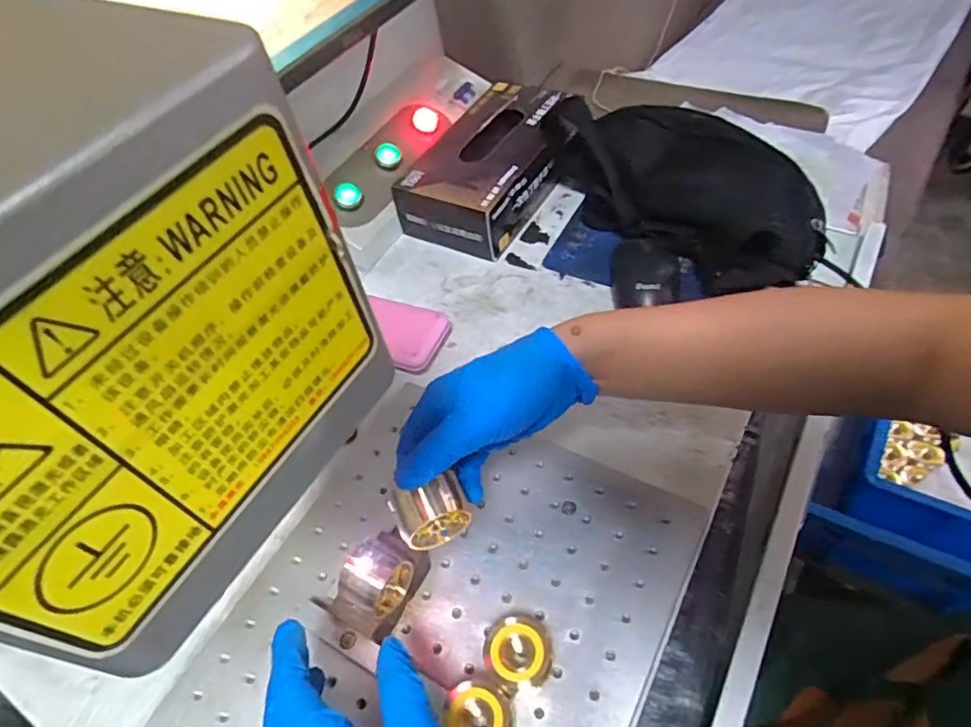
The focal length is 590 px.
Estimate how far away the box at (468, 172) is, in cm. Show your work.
Endpoints: (565, 94), (426, 241)
Physical span ~ 22.8 cm
Span in the image = sqrt((565 - 426)**2 + (241 - 94)**2) = 202 px
Depth = focal length * physical span / span in the image = 590 * 22.8 / 202 = 66.6 cm
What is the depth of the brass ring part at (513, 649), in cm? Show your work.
Endpoints: (517, 613), (517, 685)
Physical span ~ 4.5 cm
Span in the image = 685 - 613 = 72 px
Depth = focal length * physical span / span in the image = 590 * 4.5 / 72 = 36.9 cm
